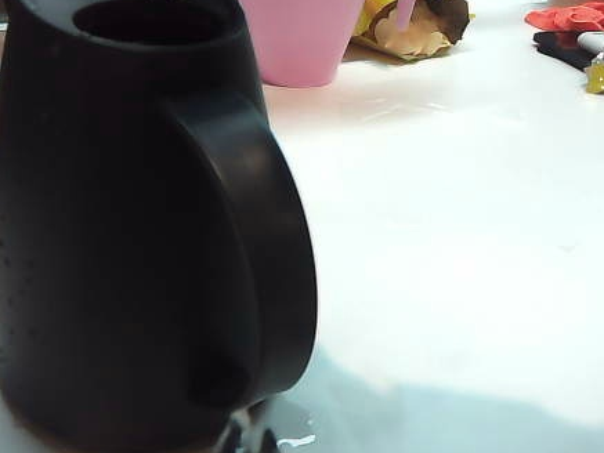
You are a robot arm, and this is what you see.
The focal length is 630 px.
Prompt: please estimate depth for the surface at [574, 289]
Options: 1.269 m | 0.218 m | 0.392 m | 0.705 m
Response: 0.392 m

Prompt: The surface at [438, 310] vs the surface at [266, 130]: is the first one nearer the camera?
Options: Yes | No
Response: No

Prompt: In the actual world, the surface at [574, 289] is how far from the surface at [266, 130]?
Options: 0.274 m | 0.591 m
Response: 0.274 m

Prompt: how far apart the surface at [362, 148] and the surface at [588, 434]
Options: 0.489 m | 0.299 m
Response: 0.299 m

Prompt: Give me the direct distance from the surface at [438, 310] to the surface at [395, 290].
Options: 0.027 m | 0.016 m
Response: 0.027 m

